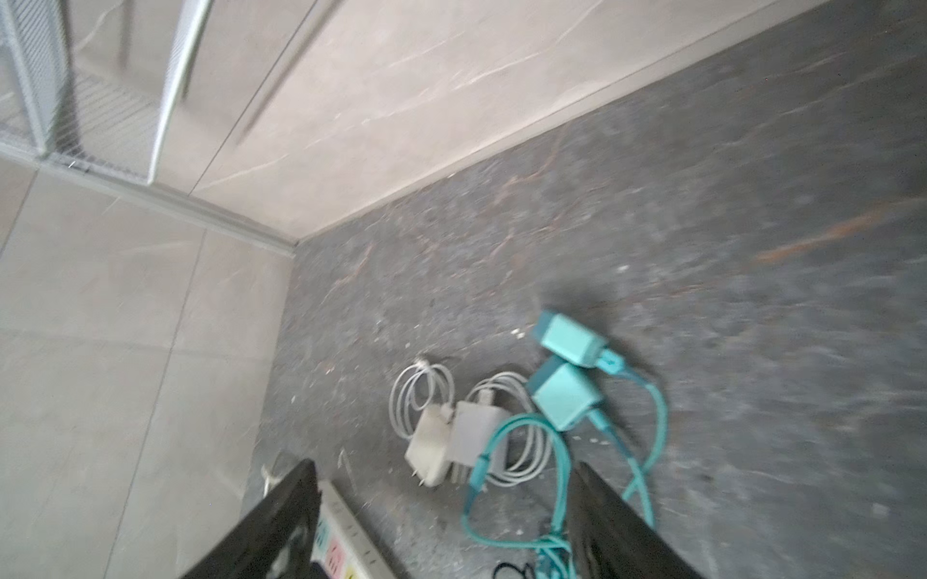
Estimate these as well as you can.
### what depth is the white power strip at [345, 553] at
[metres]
Looking through the camera, the white power strip at [345, 553] is about 0.373 m away.

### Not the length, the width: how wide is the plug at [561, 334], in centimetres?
To fit around the plug at [561, 334], the fingers should spread 2.8 cm.

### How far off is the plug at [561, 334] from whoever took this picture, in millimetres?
The distance from the camera to the plug at [561, 334] is 252 mm.

